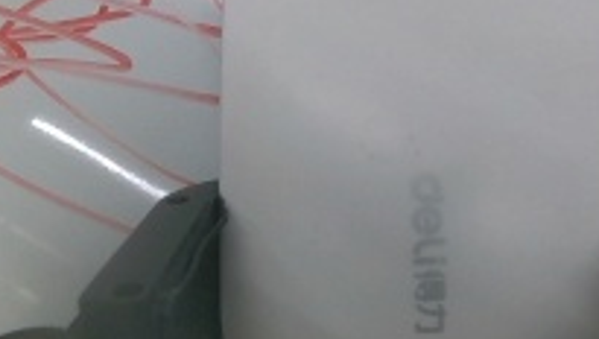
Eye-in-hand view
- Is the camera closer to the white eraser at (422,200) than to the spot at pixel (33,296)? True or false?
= True
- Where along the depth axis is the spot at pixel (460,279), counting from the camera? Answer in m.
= 0.086
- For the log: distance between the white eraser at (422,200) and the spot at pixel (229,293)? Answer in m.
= 0.031
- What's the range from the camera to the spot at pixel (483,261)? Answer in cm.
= 8.6
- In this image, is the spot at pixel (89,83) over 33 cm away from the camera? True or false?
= False
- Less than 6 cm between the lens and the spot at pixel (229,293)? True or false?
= False
